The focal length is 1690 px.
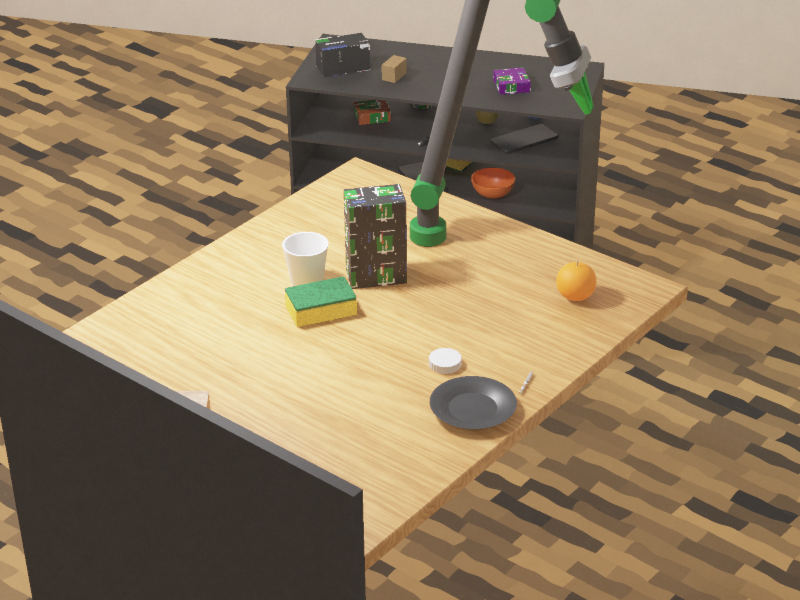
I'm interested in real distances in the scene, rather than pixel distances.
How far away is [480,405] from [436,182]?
520 mm

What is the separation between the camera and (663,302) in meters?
2.979

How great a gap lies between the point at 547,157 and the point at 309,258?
4.184 feet

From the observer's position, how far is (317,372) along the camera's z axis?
2.814 metres

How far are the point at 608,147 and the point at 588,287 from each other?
242.4cm

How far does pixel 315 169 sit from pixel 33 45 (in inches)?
79.65

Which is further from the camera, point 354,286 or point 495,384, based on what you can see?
point 354,286

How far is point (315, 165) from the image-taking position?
4359 mm

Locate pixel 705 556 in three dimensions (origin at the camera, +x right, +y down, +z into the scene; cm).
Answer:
(67.6, 56.8, 374.5)

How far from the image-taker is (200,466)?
2.552 metres

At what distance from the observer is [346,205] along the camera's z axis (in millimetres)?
2961

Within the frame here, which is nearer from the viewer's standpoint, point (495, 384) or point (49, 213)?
point (495, 384)

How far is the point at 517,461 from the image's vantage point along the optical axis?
402.5 cm

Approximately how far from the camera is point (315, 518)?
2.419 m

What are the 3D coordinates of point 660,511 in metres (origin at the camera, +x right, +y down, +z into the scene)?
(0.596, 0.484, 3.872)

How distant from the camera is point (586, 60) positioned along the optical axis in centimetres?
289.8

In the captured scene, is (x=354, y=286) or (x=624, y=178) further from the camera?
(x=624, y=178)
